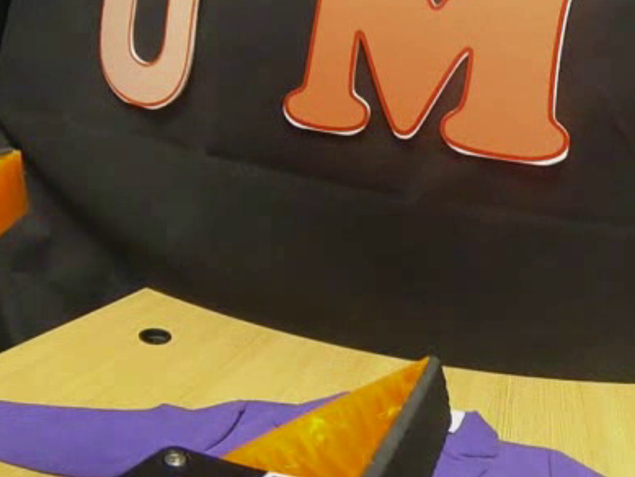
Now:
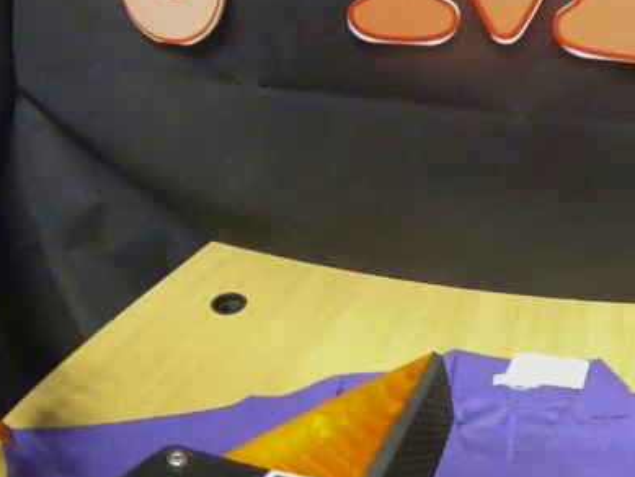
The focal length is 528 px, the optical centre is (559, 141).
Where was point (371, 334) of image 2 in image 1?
[281, 371]
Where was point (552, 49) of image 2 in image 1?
[439, 145]
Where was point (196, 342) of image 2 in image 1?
[119, 363]
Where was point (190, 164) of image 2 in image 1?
[136, 212]
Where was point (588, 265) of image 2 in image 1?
[467, 334]
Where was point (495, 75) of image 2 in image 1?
[393, 163]
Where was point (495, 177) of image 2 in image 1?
[388, 249]
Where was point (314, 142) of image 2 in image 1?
[243, 206]
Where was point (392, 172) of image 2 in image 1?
[305, 238]
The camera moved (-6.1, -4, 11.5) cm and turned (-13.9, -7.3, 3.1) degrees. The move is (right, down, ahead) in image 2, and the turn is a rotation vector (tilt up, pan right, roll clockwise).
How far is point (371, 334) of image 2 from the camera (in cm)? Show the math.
In image 1: (281, 371)
Lens distortion: too large to triangulate
Depth by eye ≈ 59.0 cm
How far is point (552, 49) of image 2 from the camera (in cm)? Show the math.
In image 1: (439, 145)
Lens distortion: too large to triangulate
Depth by eye ≈ 49.5 cm
